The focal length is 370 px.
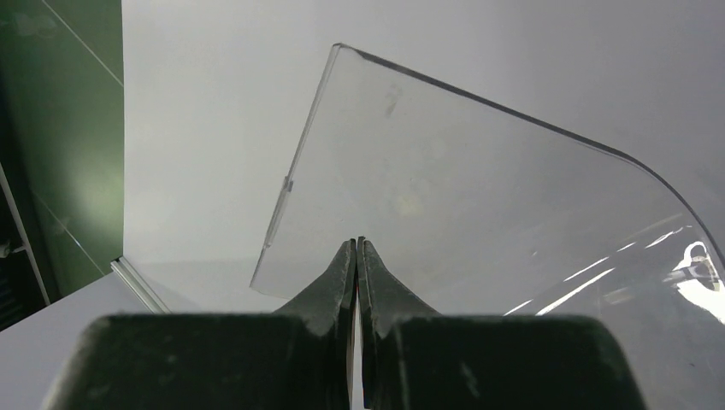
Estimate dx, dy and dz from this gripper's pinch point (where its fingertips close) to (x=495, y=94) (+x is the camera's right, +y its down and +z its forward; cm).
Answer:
(10.0, -9.9, 12.1)

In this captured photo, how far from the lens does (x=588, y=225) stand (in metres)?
0.267

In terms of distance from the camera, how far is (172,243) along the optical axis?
711 millimetres

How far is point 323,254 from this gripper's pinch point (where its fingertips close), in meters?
0.294

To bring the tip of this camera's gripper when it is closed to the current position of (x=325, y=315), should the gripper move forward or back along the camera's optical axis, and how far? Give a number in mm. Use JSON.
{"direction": "back", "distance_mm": 74}

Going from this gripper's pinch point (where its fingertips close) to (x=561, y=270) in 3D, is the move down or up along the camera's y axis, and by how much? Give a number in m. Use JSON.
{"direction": "down", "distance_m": 0.034}

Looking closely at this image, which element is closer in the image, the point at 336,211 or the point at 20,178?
the point at 336,211

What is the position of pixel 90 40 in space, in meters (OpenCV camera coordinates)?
(-0.588, -0.361, 0.796)

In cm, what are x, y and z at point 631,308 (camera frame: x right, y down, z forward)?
(20.1, 7.6, 27.2)

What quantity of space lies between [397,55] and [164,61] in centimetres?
34.7

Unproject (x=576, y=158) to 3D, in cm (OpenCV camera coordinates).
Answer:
(15.1, -3.4, 25.7)

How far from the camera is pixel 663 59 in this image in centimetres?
21.1

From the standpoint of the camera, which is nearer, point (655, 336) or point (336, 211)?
point (655, 336)

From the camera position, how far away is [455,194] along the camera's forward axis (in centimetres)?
31.1

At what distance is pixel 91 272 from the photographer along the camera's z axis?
1621 mm

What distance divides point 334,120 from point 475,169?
5.64 inches

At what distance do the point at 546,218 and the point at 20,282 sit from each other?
2.945 meters

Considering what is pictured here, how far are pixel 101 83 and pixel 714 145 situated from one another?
1063 mm

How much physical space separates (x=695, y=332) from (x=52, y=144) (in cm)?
162.5

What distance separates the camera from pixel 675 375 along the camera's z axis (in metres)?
0.273

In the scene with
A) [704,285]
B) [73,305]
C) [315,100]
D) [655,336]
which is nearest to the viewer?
[704,285]

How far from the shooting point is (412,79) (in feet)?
0.987

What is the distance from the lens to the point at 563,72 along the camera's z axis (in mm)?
240

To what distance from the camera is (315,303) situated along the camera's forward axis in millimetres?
83

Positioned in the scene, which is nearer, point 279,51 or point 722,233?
point 722,233

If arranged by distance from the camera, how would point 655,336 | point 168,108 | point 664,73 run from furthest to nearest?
point 168,108 > point 655,336 > point 664,73

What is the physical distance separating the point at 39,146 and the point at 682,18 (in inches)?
68.07
